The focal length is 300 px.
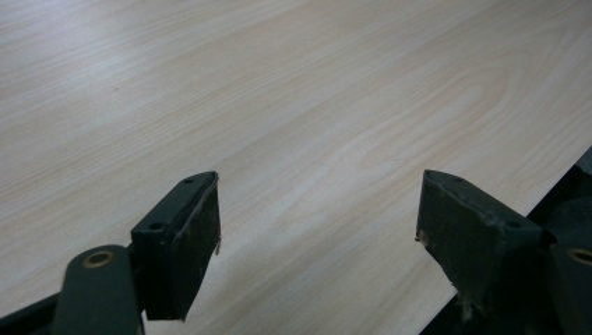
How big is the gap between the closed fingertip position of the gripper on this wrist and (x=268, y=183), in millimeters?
38

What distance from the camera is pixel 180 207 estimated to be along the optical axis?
7.1 centimetres

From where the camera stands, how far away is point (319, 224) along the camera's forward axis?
13.5cm

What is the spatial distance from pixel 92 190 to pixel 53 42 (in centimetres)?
11.3

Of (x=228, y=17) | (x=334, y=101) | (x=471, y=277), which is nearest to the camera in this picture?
(x=471, y=277)

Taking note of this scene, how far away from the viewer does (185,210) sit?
71 mm

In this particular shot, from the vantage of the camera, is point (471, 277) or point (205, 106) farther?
point (205, 106)

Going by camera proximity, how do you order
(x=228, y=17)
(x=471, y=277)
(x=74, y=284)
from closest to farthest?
(x=74, y=284) → (x=471, y=277) → (x=228, y=17)

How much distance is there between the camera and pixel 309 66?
0.610ft

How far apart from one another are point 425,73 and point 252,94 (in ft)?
0.357

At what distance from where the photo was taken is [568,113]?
17.9cm

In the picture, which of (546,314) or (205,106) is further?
(205,106)

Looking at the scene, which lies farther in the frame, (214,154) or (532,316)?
(214,154)

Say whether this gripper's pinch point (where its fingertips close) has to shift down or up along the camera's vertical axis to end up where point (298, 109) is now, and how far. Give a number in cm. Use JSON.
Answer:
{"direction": "up", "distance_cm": 4.0}

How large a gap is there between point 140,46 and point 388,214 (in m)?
0.175

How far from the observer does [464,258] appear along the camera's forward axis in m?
0.078

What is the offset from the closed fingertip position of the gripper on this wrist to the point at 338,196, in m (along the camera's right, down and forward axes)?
(0.010, 0.006, 0.029)

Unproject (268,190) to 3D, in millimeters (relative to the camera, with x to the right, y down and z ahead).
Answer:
(-13, 11, 142)

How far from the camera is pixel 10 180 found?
0.136 metres

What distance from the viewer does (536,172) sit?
0.157m

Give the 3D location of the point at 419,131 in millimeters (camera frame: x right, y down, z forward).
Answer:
(67, -20, 165)

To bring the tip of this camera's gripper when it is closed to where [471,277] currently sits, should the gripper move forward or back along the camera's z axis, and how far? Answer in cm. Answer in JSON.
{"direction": "back", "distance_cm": 3.9}

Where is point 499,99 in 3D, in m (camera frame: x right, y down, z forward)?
(0.123, -0.041, 0.182)

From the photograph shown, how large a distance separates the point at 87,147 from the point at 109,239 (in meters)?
0.052

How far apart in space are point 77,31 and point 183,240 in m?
0.196

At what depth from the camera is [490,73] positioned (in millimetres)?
193

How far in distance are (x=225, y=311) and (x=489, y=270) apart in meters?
0.090
